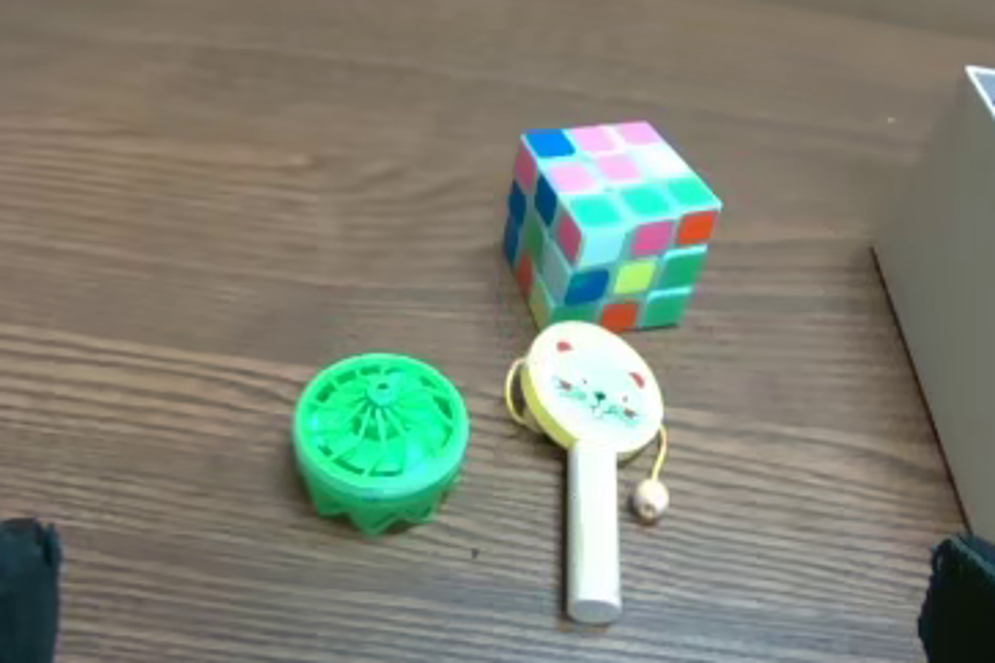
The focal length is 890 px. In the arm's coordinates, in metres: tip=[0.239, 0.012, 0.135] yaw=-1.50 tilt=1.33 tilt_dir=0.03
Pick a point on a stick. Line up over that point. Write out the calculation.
Stick: pixel (593, 439)
Going straight down, the gripper lands: below the image
Offset right in the image: about 0.051 m
Offset up in the image: about 0.124 m
Image right, in the arm's axes = (cos(yaw), sin(yaw)) = (cos(-1.50), sin(-1.50)) = (0.071, -0.997)
Image up, in the arm's axes = (-sin(yaw), cos(yaw)) = (0.997, 0.071)
Move = offset right * image right + offset up * image up = 0.051 * (0.071, -0.997) + 0.124 * (0.997, 0.071) = (0.127, -0.042) m
Target = tip + move = (0.239, 0.012) + (0.127, -0.042) = (0.366, -0.030) m
Length of the move = sqrt(0.127^2 + (-0.042)^2) = 0.134 m
Lined up before the move (within 0.02 m)? 0.134 >= 0.02, so no
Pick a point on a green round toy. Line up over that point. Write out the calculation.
Green round toy: pixel (379, 436)
Going straight down, the gripper lands: below the image
Offset right in the image: about -0.015 m
Offset up in the image: about 0.113 m
Image right, in the arm's axes = (cos(yaw), sin(yaw)) = (cos(-1.50), sin(-1.50)) = (0.071, -0.997)
Image up, in the arm's axes = (-sin(yaw), cos(yaw)) = (0.997, 0.071)
Move = offset right * image right + offset up * image up = -0.015 * (0.071, -0.997) + 0.113 * (0.997, 0.071) = (0.112, 0.023) m
Target = tip + move = (0.239, 0.012) + (0.112, 0.023) = (0.351, 0.035) m
Length of the move = sqrt(0.112^2 + 0.023^2) = 0.114 m
Lined up before the move (within 0.02 m)? 0.114 >= 0.02, so no
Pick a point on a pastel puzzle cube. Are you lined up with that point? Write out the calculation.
Pastel puzzle cube: pixel (609, 226)
Going straight down, the gripper lands: below the image
Offset right in the image: about 0.052 m
Offset up in the image: about 0.180 m
Image right, in the arm's axes = (cos(yaw), sin(yaw)) = (cos(-1.50), sin(-1.50)) = (0.071, -0.997)
Image up, in the arm's axes = (-sin(yaw), cos(yaw)) = (0.997, 0.071)
Move = offset right * image right + offset up * image up = 0.052 * (0.071, -0.997) + 0.180 * (0.997, 0.071) = (0.183, -0.039) m
Target = tip + move = (0.239, 0.012) + (0.183, -0.039) = (0.422, -0.027) m
Length of the move = sqrt(0.183^2 + (-0.039)^2) = 0.187 m
Lined up (within 0.02 m)? 0.187 >= 0.02, so no
